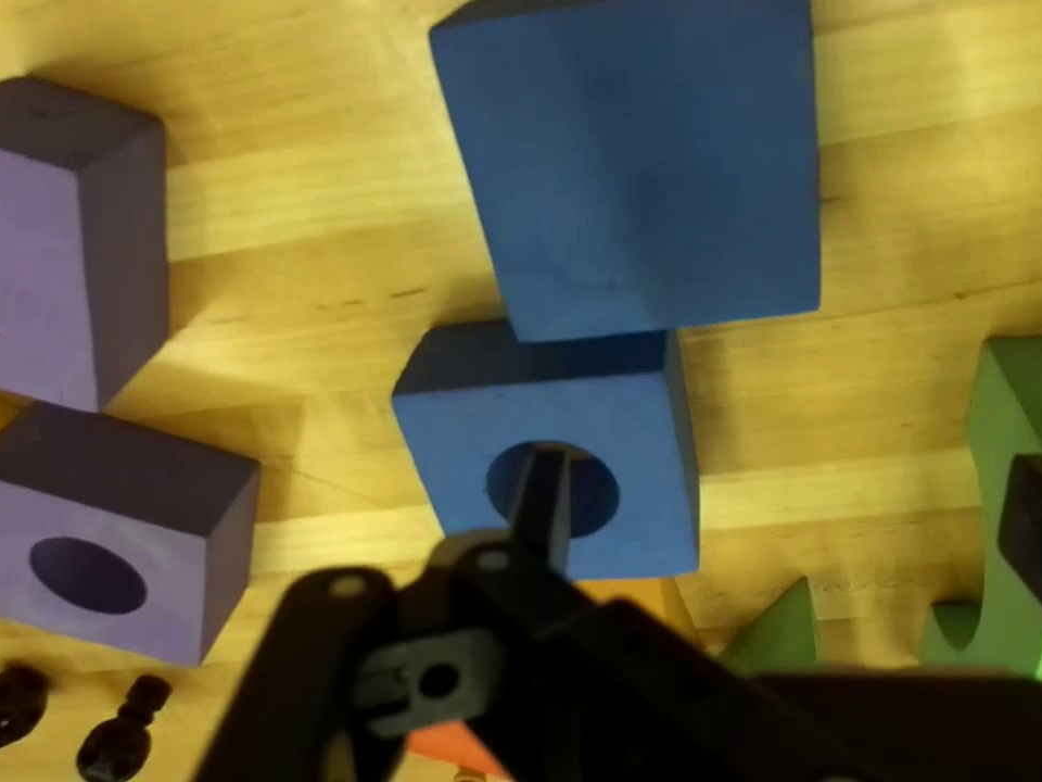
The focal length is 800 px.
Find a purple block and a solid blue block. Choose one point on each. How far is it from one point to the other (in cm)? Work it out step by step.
Purple block: at (54, 153), depth ~ 18.2 cm
Solid blue block: at (633, 101), depth ~ 16.3 cm
Difference across the image ~ 13.3 cm
Depth difference = 18.2 - 16.3 = 1.9 cm
Straight-line distance = sqrt(difference across the image**2 + depth difference**2) = sqrt(13.3**2 + 1.9**2) = 13.4 cm
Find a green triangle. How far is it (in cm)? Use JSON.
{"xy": [773, 647], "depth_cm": 28.0}
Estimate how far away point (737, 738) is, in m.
0.07
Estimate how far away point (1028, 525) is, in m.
0.15
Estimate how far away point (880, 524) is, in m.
0.27
